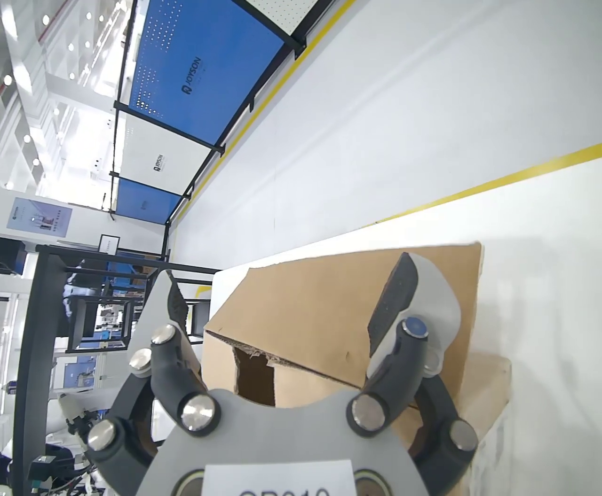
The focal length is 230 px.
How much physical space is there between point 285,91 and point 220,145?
1.268 m

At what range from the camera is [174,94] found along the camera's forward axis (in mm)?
2056

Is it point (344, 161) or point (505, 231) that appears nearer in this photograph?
point (505, 231)

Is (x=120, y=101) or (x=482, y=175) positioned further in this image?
(x=120, y=101)

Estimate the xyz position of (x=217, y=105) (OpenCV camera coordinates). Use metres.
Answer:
(-0.746, -1.536, 2.213)

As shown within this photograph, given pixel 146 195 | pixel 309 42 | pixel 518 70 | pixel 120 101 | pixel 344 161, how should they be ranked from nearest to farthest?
pixel 518 70 < pixel 344 161 < pixel 309 42 < pixel 120 101 < pixel 146 195

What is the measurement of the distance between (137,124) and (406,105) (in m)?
2.713

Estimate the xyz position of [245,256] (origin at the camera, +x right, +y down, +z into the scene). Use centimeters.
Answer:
(-38.8, 0.2, 192.9)

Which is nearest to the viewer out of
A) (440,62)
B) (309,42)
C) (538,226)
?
(538,226)

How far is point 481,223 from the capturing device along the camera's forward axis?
0.692ft

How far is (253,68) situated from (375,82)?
1.312 meters

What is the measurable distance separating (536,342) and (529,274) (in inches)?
2.15

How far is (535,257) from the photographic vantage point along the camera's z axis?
0.177 m

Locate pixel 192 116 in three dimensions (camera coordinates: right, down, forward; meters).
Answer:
(-1.042, -1.497, 2.319)

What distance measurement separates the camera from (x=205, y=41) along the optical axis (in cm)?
162.3

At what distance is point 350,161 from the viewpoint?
46.16 inches

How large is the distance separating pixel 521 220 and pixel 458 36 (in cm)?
115.4

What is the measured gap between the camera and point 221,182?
265.5cm

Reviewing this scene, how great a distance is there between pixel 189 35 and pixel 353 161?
167.3cm

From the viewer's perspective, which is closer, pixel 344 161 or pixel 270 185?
pixel 344 161

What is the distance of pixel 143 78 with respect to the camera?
187.9 cm

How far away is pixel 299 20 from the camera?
1504mm

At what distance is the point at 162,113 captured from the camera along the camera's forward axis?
7.378ft
